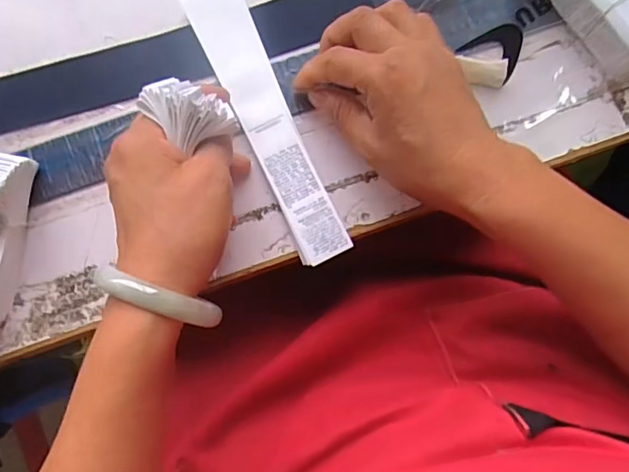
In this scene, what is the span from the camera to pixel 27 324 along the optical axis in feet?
1.098

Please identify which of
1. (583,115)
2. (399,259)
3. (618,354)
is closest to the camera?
(618,354)

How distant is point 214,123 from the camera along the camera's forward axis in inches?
11.20

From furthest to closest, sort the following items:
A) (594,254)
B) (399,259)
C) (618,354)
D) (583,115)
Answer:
(399,259)
(583,115)
(618,354)
(594,254)

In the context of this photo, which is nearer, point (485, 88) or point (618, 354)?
point (618, 354)

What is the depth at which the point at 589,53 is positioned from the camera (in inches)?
14.30

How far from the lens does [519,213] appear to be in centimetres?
28.3

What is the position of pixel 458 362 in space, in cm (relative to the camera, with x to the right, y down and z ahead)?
(10.6, 9.3, 37.5)

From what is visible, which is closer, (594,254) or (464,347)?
(594,254)

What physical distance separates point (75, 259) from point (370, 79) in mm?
223

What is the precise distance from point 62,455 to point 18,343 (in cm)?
11.5

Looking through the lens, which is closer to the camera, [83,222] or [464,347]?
[83,222]

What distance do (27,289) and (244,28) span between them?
0.752ft

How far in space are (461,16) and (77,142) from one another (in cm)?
27.9

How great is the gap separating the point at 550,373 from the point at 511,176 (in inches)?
5.94

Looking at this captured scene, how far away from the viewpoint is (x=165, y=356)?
256mm

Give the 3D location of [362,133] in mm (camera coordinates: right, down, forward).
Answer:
(29, -62, 311)

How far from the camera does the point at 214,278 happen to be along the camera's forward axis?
13.29 inches

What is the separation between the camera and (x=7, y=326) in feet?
1.092

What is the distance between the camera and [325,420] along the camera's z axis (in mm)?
337

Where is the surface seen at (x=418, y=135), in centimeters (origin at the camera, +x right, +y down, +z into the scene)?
(5.6, -5.4, 28.0)

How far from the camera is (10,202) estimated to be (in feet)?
1.033

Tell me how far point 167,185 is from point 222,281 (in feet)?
0.320
